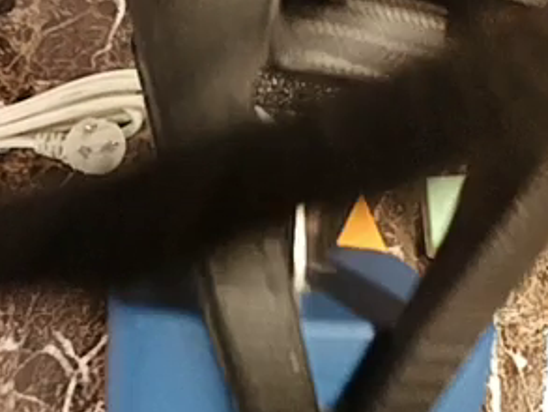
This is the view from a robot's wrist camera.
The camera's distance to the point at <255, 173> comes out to 67 millimetres.
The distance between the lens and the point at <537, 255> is 78 millimetres.
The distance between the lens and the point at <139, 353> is 85 millimetres.
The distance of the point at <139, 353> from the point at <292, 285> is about 25 millimetres.
